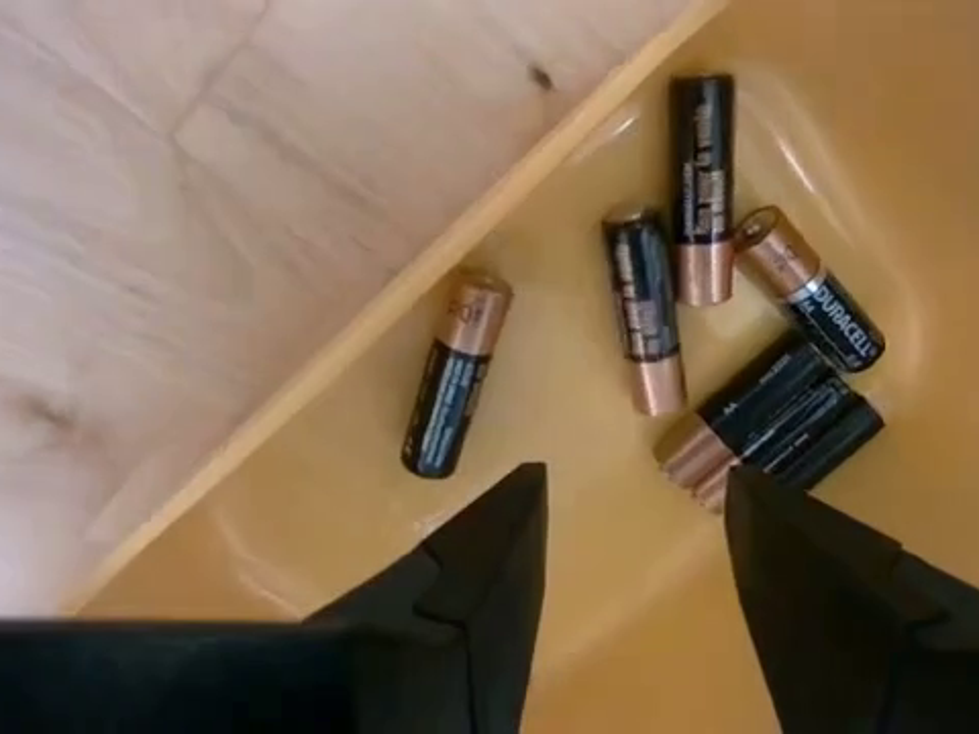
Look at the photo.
**Question:** Which way in the image would the dark battery @ 700,92 need to slide to cover the copper-ended battery @ 474,319, right or left?
**Answer:** left

**Question:** If the dark battery @ 700,92 and the copper-ended battery @ 474,319 got mixed up and traded places, where would the copper-ended battery @ 474,319 sit relative to the dark battery @ 700,92 afterward, left or right?
**Answer:** right

